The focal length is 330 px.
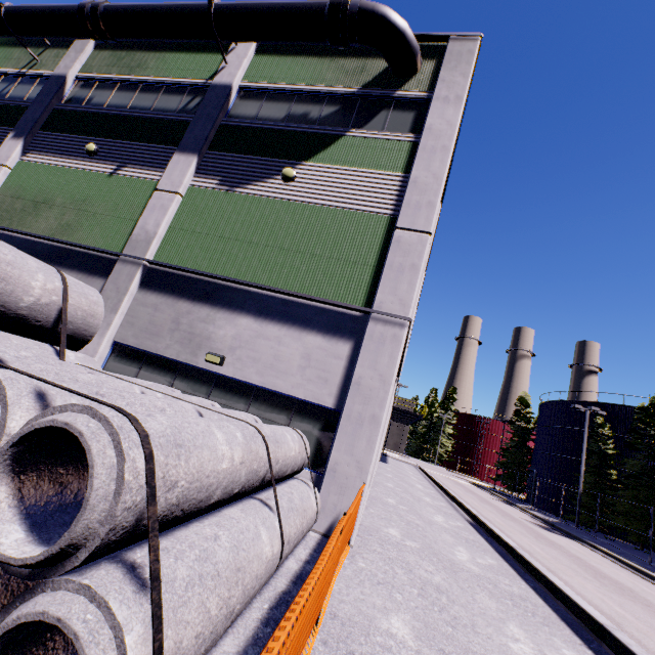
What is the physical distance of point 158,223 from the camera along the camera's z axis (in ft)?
33.9

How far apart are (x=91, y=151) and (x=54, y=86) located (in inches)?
194

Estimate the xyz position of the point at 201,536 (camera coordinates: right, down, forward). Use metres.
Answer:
(-1.15, 1.91, 2.99)

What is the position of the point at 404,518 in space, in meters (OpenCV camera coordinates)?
(2.59, 6.39, 10.97)

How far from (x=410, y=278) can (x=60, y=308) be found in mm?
8357

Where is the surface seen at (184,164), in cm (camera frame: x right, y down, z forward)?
(-478, -547, 1097)

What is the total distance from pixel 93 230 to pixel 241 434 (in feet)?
35.1

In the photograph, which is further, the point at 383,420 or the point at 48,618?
the point at 383,420

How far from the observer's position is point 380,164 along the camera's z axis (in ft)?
32.4

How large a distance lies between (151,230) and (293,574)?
997 cm

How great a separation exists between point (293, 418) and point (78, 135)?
13.9 meters

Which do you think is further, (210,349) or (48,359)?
(210,349)

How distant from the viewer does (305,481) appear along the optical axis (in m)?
6.79

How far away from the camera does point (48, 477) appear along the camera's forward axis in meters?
2.52

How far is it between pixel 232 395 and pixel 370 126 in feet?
30.6

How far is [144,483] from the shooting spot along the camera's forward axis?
2.27 meters

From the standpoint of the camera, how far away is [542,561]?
11.6m

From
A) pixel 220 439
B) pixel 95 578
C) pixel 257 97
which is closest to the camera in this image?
pixel 95 578

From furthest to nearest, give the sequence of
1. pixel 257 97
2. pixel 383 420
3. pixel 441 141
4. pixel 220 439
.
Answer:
pixel 257 97
pixel 441 141
pixel 383 420
pixel 220 439

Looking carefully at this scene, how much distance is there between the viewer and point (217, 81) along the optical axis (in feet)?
39.5

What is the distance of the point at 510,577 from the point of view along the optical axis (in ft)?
30.3

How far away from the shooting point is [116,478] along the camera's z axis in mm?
2115

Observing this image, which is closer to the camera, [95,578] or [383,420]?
[95,578]
